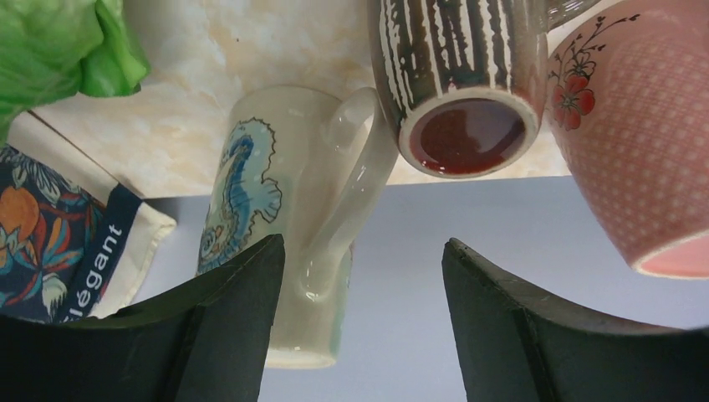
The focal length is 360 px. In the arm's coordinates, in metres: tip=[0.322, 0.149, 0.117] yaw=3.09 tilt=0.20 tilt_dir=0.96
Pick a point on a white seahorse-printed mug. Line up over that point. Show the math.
White seahorse-printed mug: pixel (267, 209)
Going straight down, the gripper lands at: (364, 215)
Error right in the picture: about -0.046 m
Error up in the picture: about -0.009 m
Picture right, in the arm's axes = (cos(yaw), sin(yaw)) = (cos(3.09), sin(3.09)) = (-0.999, 0.052)
Picture up, in the arm's axes = (-sin(yaw), cos(yaw)) = (-0.052, -0.999)
Move = error right * picture right + error up * picture up = -0.046 * (-0.999, 0.052) + (-0.009) * (-0.052, -0.999) = (0.046, 0.007) m
Goal = tip + move = (0.322, 0.149) + (0.046, 0.007) = (0.368, 0.156) m
Distance to move = sqrt(0.046^2 + 0.007^2) = 0.047 m
Lined up before moving (within 0.02 m)? 0.047 >= 0.02, so no
